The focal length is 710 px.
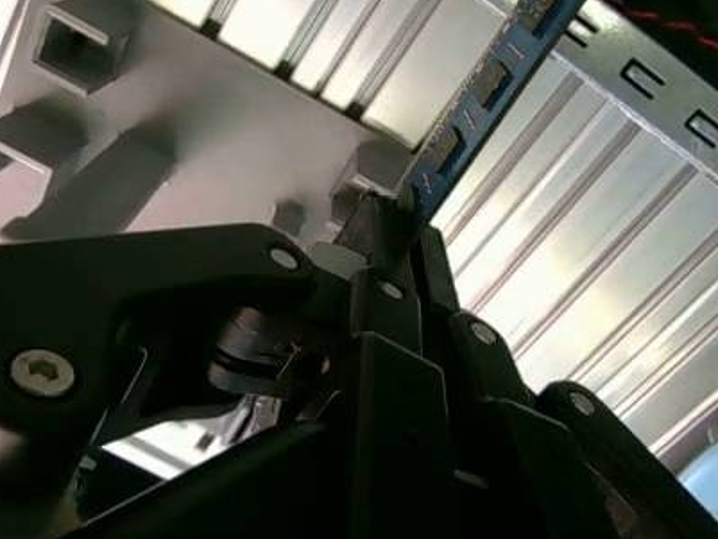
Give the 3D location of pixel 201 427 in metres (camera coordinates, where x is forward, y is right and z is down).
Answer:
(0.451, -0.101, 0.101)

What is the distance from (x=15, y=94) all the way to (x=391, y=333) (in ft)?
1.020

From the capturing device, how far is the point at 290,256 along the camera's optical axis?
0.393 ft

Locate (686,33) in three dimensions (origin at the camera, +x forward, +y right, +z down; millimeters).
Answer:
(183, 83, -60)

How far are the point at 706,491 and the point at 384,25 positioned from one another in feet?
1.051

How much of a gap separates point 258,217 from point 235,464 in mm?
303

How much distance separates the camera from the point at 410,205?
0.163 meters

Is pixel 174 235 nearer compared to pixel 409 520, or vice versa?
pixel 409 520

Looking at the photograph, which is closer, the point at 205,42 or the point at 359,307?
the point at 359,307

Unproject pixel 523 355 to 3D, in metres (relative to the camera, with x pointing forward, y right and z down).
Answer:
(0.418, 0.097, 0.051)

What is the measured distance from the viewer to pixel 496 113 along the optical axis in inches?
5.89

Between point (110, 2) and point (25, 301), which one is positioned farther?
point (110, 2)

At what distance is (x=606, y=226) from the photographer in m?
0.379

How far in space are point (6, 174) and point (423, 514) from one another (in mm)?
358

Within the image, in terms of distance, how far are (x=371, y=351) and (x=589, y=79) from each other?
0.373ft

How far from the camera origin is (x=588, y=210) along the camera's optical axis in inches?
14.78

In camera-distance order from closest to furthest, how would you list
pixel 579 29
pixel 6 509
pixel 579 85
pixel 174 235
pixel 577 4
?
pixel 6 509
pixel 174 235
pixel 577 4
pixel 579 29
pixel 579 85

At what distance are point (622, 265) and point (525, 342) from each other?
69mm

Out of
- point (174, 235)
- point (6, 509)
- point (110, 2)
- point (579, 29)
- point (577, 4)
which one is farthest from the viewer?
point (110, 2)

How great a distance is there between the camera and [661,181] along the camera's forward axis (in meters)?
0.367

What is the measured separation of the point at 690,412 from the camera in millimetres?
433

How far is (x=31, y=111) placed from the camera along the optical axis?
350 millimetres

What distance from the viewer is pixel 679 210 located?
37.4 centimetres
